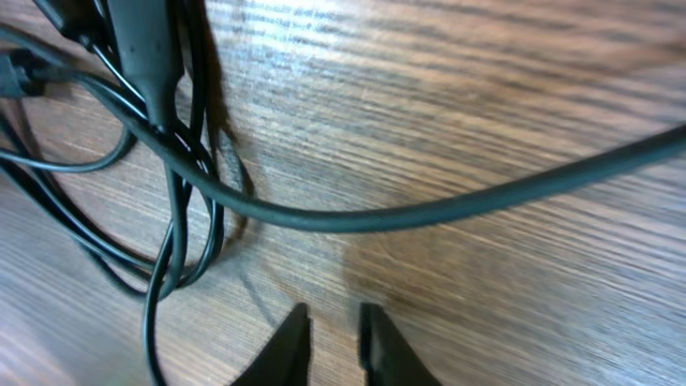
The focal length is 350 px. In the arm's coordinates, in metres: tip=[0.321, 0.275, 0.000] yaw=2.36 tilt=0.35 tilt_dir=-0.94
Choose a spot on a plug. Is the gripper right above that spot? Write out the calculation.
Plug: at (19, 86)
Where the gripper would land: (353, 292)
Error right in the picture ~ -0.112 m
Error up in the picture ~ 0.058 m
Picture right, in the arm's axes = (cos(yaw), sin(yaw)) = (cos(2.36), sin(2.36)) = (-0.710, 0.704)
Picture up, in the arm's axes = (-sin(yaw), cos(yaw)) = (-0.704, -0.710)
Move = error right * picture right + error up * picture up = -0.112 * (-0.710, 0.704) + 0.058 * (-0.704, -0.710) = (0.039, -0.120) m
Target = tip + move = (0.321, 0.275) + (0.039, -0.120) = (0.360, 0.155) m
Length of the move = sqrt(0.039**2 + (-0.120)**2) = 0.126 m
Lined up (within 0.02 m)? 0.126 >= 0.02, so no
